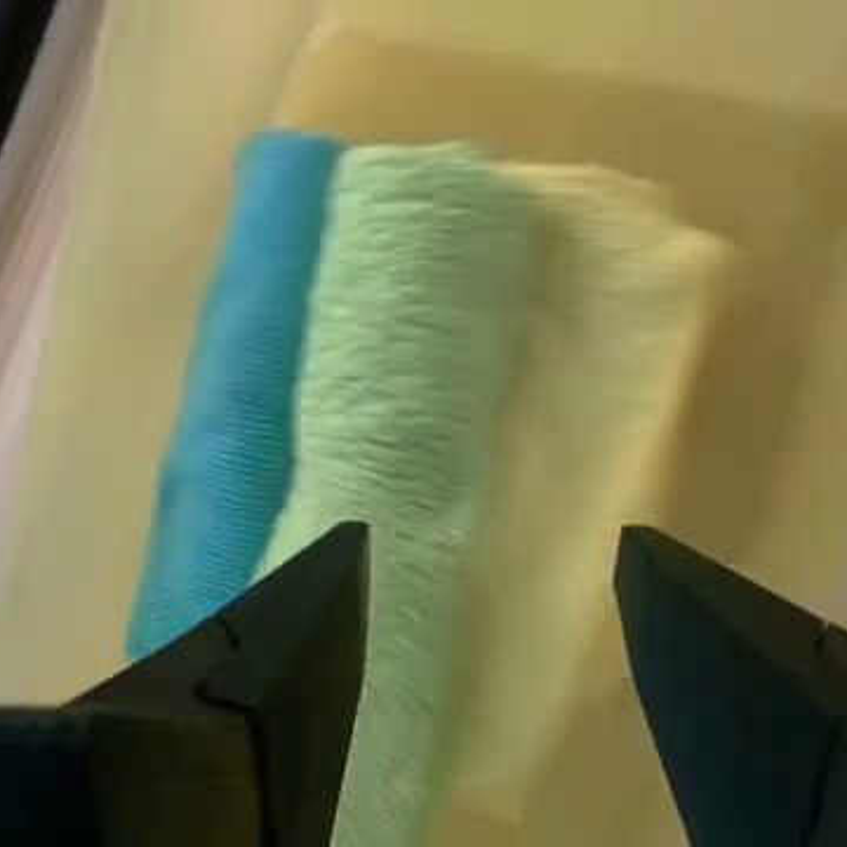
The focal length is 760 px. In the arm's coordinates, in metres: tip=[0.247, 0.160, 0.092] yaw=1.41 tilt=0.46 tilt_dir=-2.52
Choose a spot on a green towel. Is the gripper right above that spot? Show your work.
Green towel: pixel (412, 354)
Spot straight below the gripper: (581, 510)
Error right in the image ≈ -0.032 m
Error up in the image ≈ 0.033 m
Image right, in the arm's axes = (cos(yaw), sin(yaw)) = (cos(1.41), sin(1.41)) = (0.160, 0.987)
Image up, in the arm's axes = (-sin(yaw), cos(yaw)) = (-0.987, 0.160)
Move = error right · image right + error up · image up = -0.032 · (0.160, 0.987) + 0.033 · (-0.987, 0.160) = (-0.038, -0.026) m
Target = tip + move = (0.247, 0.160) + (-0.038, -0.026) = (0.209, 0.134) m
Distance to move = √((-0.038)² + (-0.026)²) = 0.046 m
Lined up (within 0.02 m)? 0.046 ≥ 0.02, so no
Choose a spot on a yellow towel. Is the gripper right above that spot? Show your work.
Yellow towel: pixel (624, 354)
Spot straight below the gripper: (581, 510)
Error right in the image ≈ 0.010 m
Error up in the image ≈ 0.034 m
Image right, in the arm's axes = (cos(yaw), sin(yaw)) = (cos(1.41), sin(1.41)) = (0.160, 0.987)
Image up, in the arm's axes = (-sin(yaw), cos(yaw)) = (-0.987, 0.160)
Move = error right · image right + error up · image up = 0.010 · (0.160, 0.987) + 0.034 · (-0.987, 0.160) = (-0.032, 0.015) m
Target = tip + move = (0.247, 0.160) + (-0.032, 0.015) = (0.215, 0.175) m
Distance to move = √((-0.032)² + 0.015²) = 0.035 m
Lined up (within 0.02 m)? 0.035 ≥ 0.02, so no
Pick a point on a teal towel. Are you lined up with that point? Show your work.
Teal towel: pixel (227, 403)
Spot straight below the gripper: (581, 510)
Error right in the image ≈ -0.084 m
Error up in the image ≈ 0.024 m
Image right, in the arm's axes = (cos(yaw), sin(yaw)) = (cos(1.41), sin(1.41)) = (0.160, 0.987)
Image up, in the arm's axes = (-sin(yaw), cos(yaw)) = (-0.987, 0.160)
Move = error right · image right + error up · image up = -0.084 · (0.160, 0.987) + 0.024 · (-0.987, 0.160) = (-0.037, -0.079) m
Target = tip + move = (0.247, 0.160) + (-0.037, -0.079) = (0.210, 0.081) m
Distance to move = √((-0.037)² + (-0.079)²) = 0.087 m
Lined up (within 0.02 m)? 0.087 ≥ 0.02, so no
